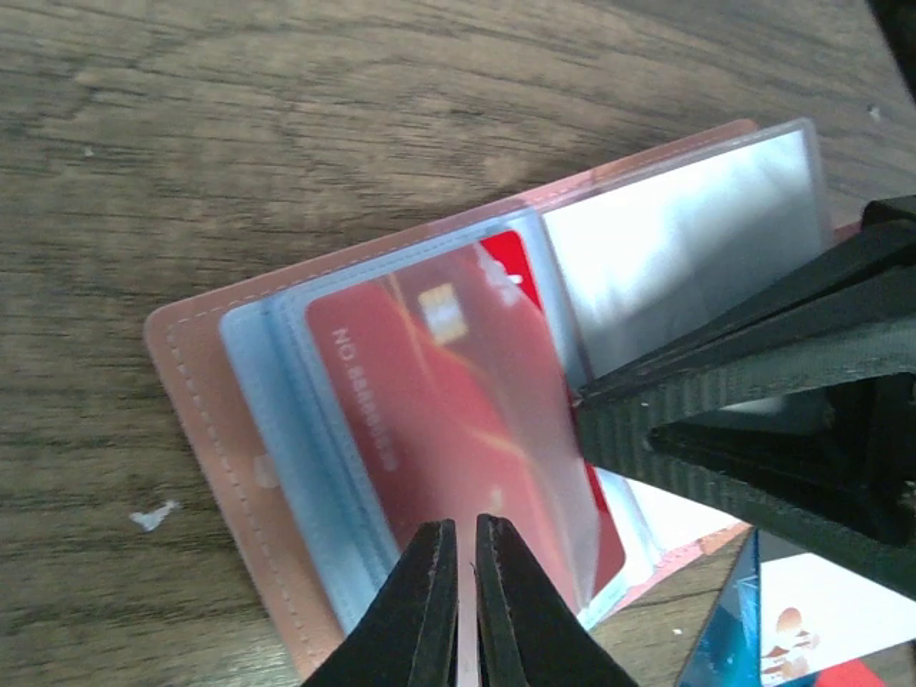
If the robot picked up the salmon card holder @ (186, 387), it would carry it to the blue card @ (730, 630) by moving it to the right in the frame.
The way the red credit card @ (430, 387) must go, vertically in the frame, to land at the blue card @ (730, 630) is down.
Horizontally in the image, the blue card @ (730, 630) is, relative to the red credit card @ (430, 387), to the right.
